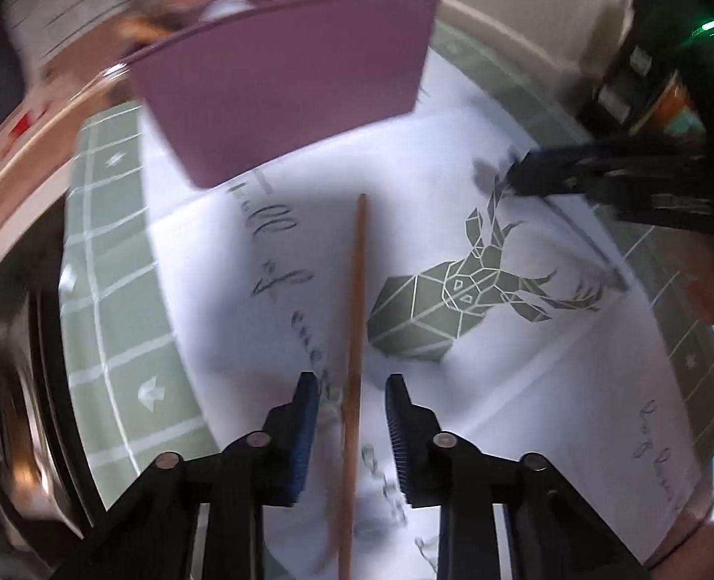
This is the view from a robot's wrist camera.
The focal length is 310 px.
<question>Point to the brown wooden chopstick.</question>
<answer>(356, 313)</answer>
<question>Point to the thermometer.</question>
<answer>Not visible.</answer>
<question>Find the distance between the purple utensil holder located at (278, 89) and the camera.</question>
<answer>137 millimetres.</answer>
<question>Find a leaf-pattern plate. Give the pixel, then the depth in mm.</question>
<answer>Not in the image.</answer>
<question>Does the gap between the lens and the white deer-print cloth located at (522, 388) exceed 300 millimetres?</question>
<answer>No.</answer>
